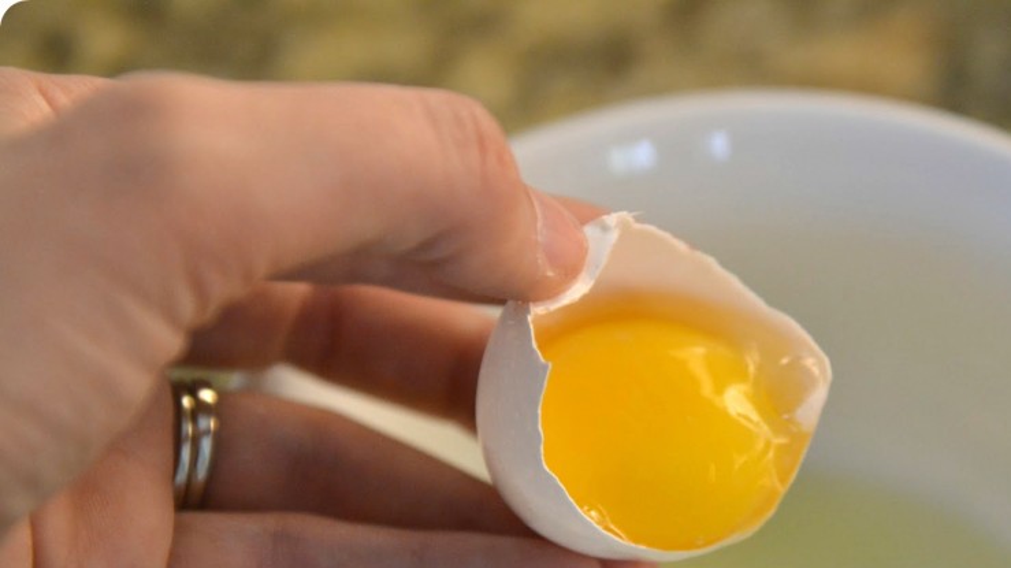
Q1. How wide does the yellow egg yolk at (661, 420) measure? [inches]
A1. It measures about 1.6 in.

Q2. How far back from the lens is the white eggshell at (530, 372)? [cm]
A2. Depth: 28.8 cm.

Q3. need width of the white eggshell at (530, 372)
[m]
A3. roughly 0.043 m

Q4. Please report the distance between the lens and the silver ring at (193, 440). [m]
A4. 0.311 m, roughly.

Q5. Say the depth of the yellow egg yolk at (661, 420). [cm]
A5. 30.8 cm from the camera.

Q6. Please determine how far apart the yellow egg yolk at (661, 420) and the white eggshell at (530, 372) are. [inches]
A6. Just about 1.1 in.

